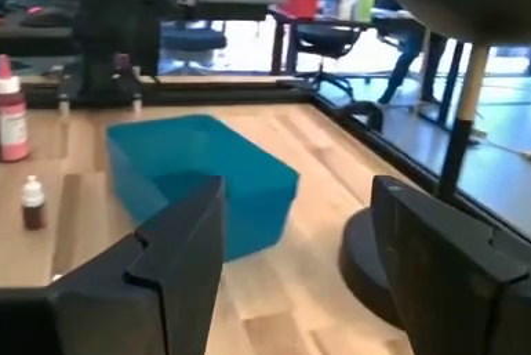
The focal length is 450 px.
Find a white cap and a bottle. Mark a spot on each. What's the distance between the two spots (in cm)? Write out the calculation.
White cap: pixel (31, 195), depth ≈ 38.5 cm
Bottle: pixel (7, 96), depth ≈ 48.8 cm
Difference in the image plane ≈ 12.0 cm
Depth difference = 48.8 − 38.5 = 10.3 cm
Straight-line distance = √(difference in the image plane² + depth difference²) = √(12.0² + 10.3²) = 15.8 cm
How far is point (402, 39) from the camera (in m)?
3.624
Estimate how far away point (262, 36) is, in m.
3.501
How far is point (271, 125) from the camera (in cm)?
70.1
